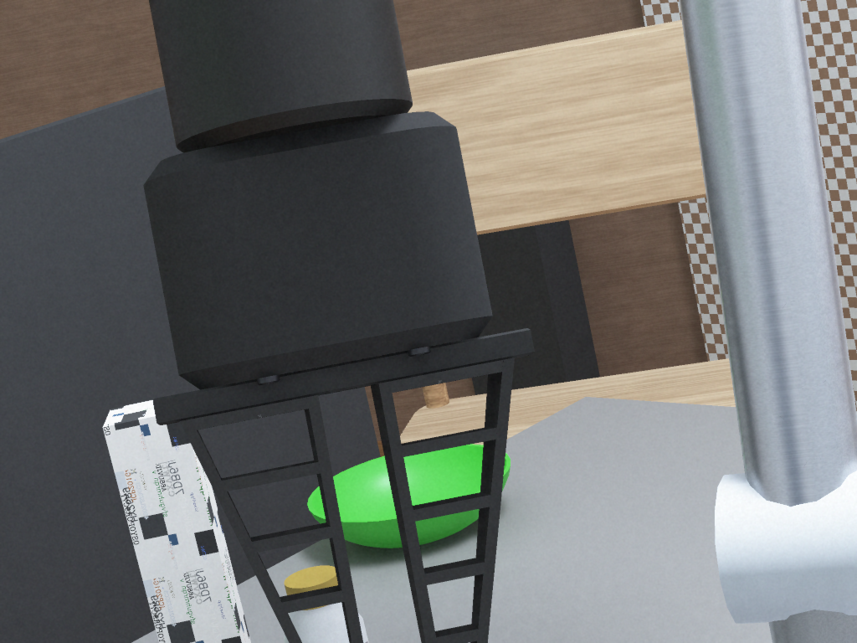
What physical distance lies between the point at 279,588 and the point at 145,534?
0.242 metres

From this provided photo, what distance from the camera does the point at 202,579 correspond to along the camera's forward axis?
48.53 inches

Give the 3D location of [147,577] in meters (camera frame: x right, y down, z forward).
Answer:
(-0.161, 0.146, 1.232)

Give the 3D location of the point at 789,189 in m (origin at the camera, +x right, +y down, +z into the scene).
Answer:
(0.152, -0.056, 0.906)

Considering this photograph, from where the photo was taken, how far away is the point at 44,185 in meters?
1.686

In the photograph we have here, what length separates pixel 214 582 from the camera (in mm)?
1233

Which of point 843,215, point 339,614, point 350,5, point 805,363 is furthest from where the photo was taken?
point 843,215

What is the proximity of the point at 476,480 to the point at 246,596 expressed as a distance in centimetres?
19.2

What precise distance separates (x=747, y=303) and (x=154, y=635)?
0.633 metres

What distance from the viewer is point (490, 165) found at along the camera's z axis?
242.8 centimetres

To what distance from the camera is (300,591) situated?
115.4cm

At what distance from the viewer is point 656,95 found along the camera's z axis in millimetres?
2368

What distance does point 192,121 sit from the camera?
1.554 feet

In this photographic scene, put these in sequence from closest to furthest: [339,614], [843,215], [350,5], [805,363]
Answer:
[350,5]
[805,363]
[339,614]
[843,215]

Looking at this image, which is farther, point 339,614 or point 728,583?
point 339,614

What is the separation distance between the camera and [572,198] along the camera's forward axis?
2420 millimetres

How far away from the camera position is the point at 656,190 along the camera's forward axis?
7.869 feet

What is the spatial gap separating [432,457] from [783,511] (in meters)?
0.664

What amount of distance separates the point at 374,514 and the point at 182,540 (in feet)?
1.074

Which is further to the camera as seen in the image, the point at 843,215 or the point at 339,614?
the point at 843,215

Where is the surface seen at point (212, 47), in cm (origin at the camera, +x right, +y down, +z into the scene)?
(-4.7, -6.0, 46.7)

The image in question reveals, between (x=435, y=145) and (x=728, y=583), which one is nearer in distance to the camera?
(x=435, y=145)
